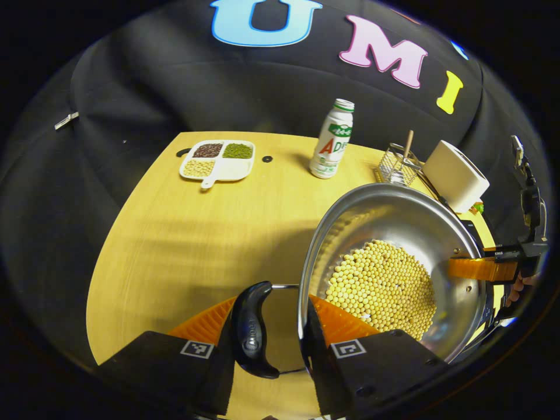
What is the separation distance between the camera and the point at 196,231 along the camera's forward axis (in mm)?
276

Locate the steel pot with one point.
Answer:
(393,262)

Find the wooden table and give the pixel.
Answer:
(189,233)

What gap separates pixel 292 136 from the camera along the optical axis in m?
0.545

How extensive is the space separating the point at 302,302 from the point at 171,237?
0.810ft

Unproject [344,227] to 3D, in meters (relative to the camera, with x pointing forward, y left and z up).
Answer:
(0.191, -0.069, -0.021)

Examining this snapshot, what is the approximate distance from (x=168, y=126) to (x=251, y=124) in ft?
0.922

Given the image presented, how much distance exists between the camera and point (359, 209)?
190 mm

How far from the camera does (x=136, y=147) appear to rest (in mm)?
501

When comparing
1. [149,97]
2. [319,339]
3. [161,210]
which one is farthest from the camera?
[149,97]

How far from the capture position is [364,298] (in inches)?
6.61

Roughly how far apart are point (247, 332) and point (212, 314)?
0.029 metres

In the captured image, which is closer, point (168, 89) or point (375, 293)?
point (375, 293)

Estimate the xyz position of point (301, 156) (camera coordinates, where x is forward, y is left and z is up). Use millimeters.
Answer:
(466, -56, 158)

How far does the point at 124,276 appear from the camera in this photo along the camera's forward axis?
0.644ft

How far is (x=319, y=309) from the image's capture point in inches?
4.17

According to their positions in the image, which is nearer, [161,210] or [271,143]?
[161,210]

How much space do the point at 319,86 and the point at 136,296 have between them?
72.9 centimetres

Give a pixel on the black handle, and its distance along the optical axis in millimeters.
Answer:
(248, 329), 85 millimeters

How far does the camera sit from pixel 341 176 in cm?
42.8

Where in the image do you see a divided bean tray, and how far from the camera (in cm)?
(218, 160), 37.6 cm
